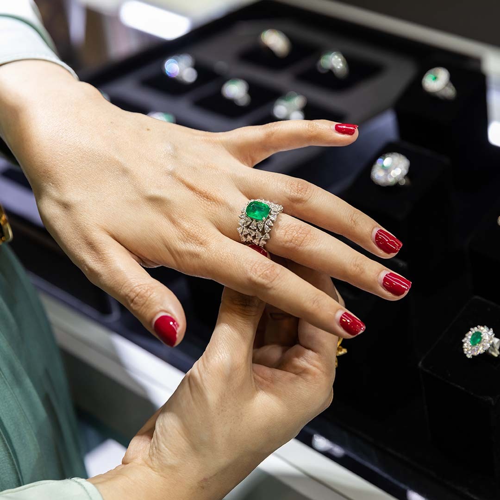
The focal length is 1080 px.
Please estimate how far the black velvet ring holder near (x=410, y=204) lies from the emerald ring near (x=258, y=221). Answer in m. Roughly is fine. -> Around 0.14 m.
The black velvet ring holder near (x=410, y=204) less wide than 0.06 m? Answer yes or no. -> Yes.
